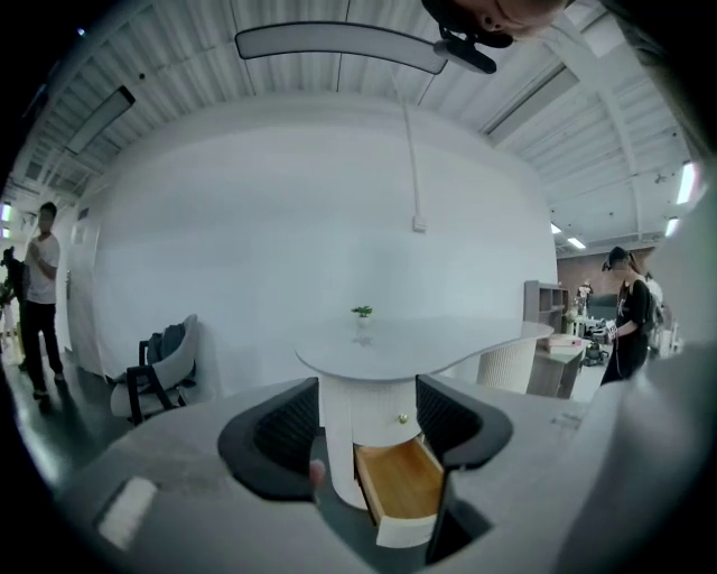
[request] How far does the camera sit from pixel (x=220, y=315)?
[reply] Roughly 76.1 cm from the viewpoint.
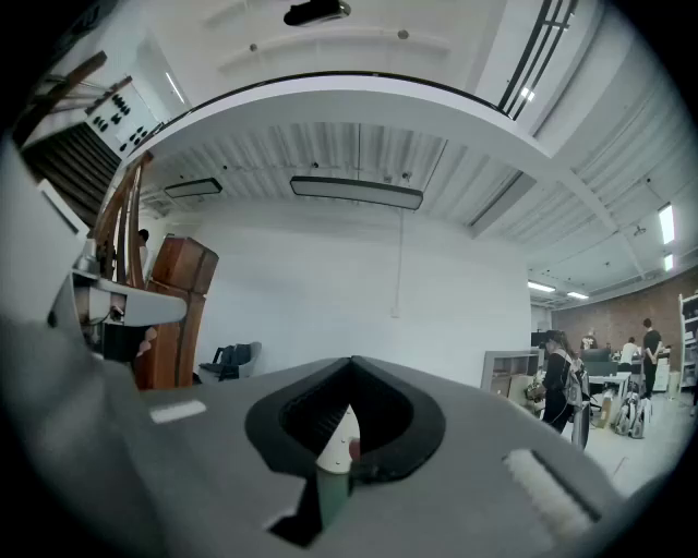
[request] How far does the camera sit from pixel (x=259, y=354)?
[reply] Roughly 143.9 cm from the viewpoint.
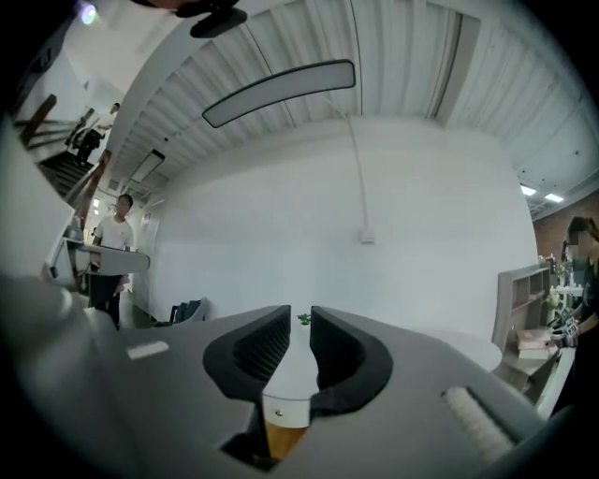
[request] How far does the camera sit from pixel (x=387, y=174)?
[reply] Roughly 89.9 cm from the viewpoint.
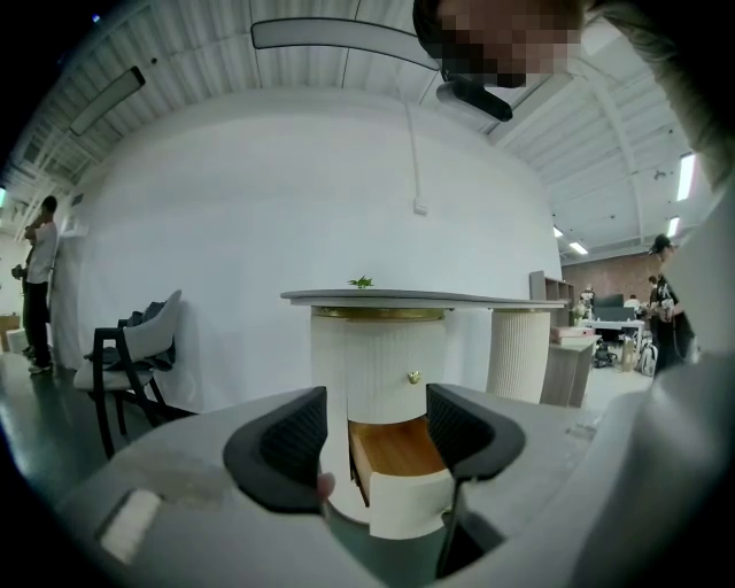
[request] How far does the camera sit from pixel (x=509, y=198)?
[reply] Roughly 119.9 cm from the viewpoint.
